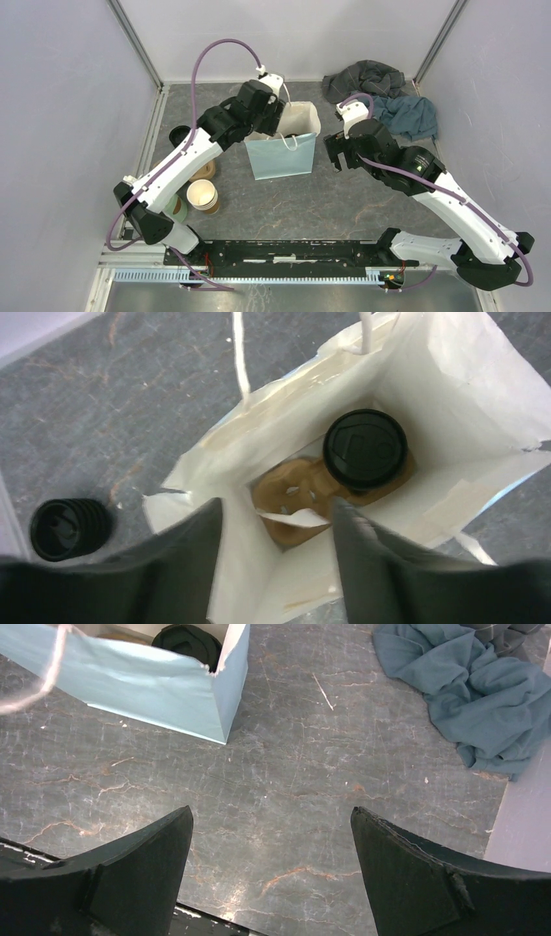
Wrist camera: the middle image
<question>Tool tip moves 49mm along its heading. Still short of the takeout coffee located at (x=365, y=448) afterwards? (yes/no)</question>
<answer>Yes.</answer>
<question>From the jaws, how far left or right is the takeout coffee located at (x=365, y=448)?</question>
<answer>Right 0.092m.</answer>
